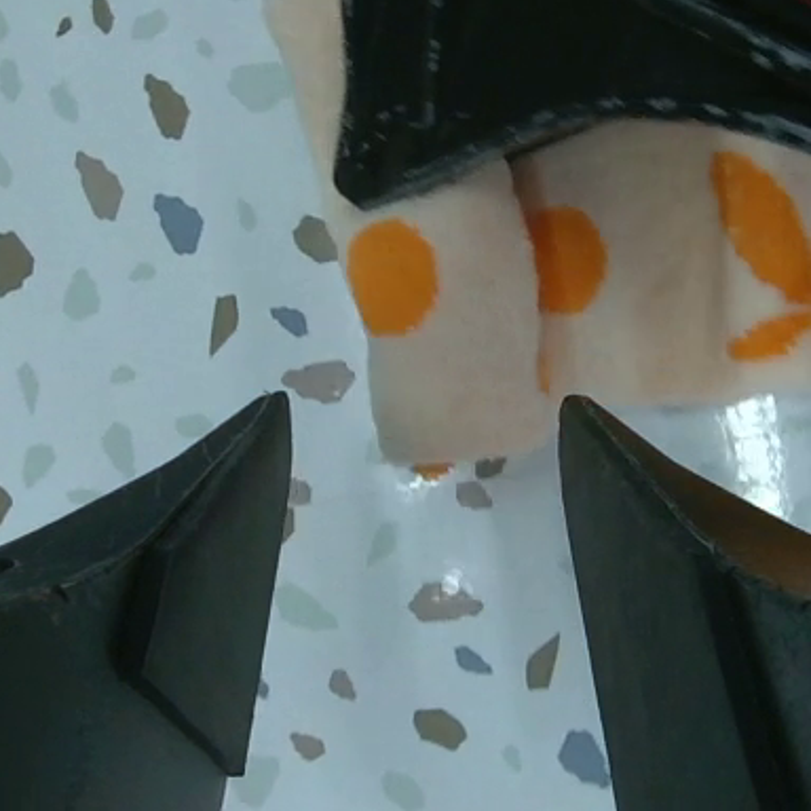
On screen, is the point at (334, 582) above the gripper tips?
No.
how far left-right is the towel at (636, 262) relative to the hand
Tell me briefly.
Probably 0.052 m right.
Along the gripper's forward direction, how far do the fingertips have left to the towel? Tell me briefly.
Roughly 0.060 m.
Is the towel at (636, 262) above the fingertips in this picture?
Yes.
